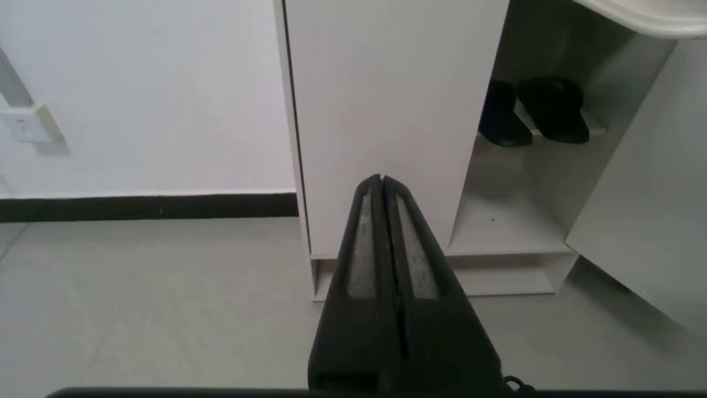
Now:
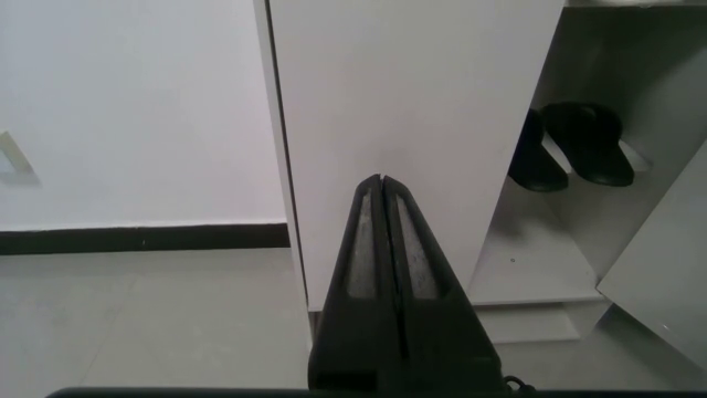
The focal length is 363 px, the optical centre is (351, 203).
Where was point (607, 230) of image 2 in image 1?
[573, 190]
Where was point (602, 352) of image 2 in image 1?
[573, 303]
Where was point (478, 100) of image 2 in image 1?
[451, 61]
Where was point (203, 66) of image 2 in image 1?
[220, 46]
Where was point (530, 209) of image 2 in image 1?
[511, 178]
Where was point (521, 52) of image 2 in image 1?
[484, 22]
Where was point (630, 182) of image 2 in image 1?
[586, 140]
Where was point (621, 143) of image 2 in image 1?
[582, 110]
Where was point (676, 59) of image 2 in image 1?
[623, 36]
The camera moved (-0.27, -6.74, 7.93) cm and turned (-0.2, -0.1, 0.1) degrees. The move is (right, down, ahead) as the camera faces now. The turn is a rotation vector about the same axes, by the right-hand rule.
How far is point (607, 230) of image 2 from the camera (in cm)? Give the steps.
In image 1: (573, 190)
Lens distortion: small
With the camera's turn undone = (573, 190) rotated by (0.2, 0.1, -0.1) degrees = (574, 188)
Parallax in y = 188 - 230 = -42 px
Pixels from centre = 188 - 203 = -15 px
Depth = (focal length * move down - pixels from centre * move ahead) / parallax = (363 * (-6.74) - (-15) * 7.93) / (-42) = (-2446.62 - (-118.95)) / (-42) = -2327.67 / (-42) = 55.4 cm
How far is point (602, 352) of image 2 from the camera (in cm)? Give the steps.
In image 1: (573, 303)
Lens distortion: small
With the camera's turn undone = (573, 303) rotated by (0.2, 0.1, -0.1) degrees = (574, 301)
Parallax in y = 301 - 352 = -51 px
Pixels from centre = 301 - 203 = 98 px
Depth = (focal length * move down - pixels from centre * move ahead) / parallax = (363 * (-6.74) - 98 * 7.93) / (-51) = (-2446.62 - 777.14) / (-51) = -3223.76 / (-51) = 63.2 cm
